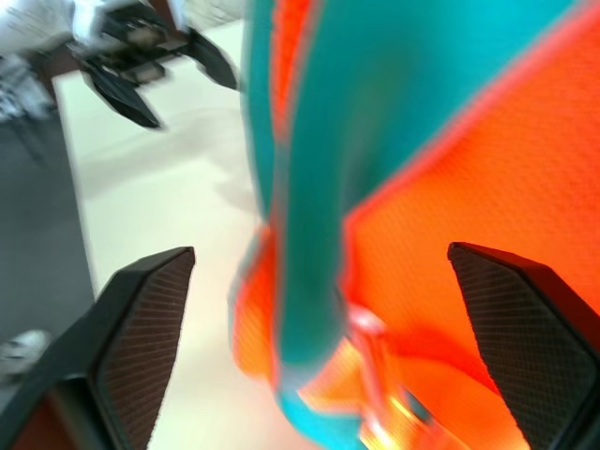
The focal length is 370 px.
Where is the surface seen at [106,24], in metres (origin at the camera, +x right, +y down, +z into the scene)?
(-0.130, -0.139, 0.253)

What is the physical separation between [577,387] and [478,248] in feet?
0.136

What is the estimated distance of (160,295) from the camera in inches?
3.10

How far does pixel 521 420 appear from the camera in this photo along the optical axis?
0.073m

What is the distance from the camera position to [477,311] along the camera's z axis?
91mm

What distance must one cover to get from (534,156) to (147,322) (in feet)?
0.366

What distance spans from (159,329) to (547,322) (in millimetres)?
75

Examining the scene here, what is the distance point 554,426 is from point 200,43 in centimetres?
30.8

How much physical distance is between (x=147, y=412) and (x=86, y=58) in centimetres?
27.0

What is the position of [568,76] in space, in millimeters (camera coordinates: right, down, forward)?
(73, -40, 97)

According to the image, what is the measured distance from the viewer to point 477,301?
0.299ft

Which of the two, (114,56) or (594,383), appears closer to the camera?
(594,383)

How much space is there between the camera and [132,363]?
66mm

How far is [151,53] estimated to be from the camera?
0.895 ft

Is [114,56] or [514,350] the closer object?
[514,350]

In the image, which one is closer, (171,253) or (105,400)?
(105,400)

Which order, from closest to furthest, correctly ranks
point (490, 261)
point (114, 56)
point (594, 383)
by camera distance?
point (594, 383), point (490, 261), point (114, 56)

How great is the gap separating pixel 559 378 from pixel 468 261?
37mm

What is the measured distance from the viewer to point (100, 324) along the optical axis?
0.206 feet

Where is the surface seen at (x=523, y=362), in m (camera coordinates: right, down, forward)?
(0.045, 0.027, 0.072)

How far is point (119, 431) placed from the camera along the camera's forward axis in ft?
0.202

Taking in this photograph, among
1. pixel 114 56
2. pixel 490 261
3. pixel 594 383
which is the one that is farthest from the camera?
pixel 114 56

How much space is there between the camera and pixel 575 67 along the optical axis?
0.096m
